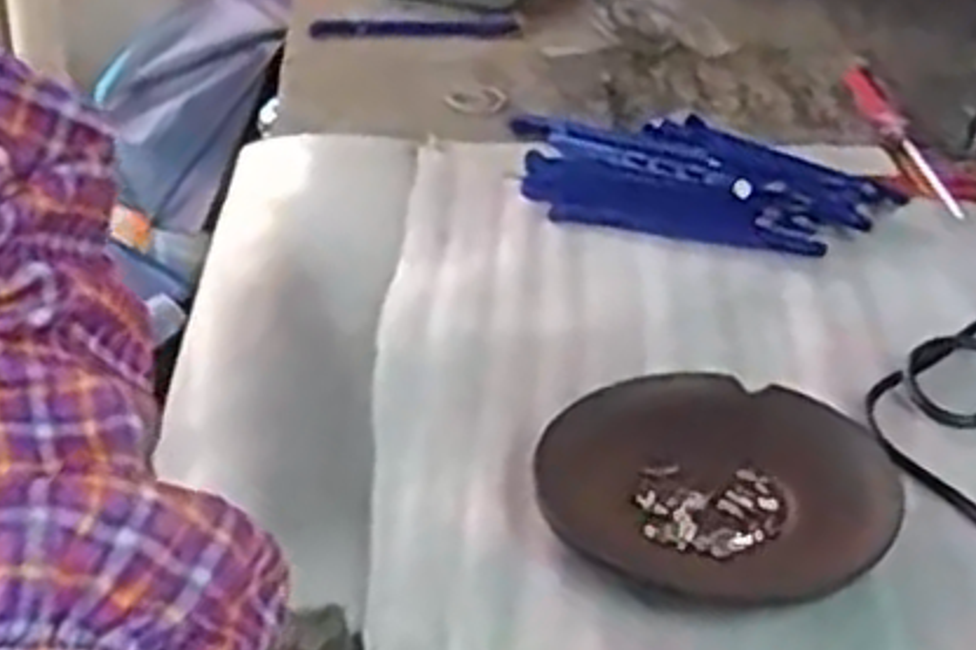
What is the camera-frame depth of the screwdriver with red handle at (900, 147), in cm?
74.2
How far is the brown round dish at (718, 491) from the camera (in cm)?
47.8
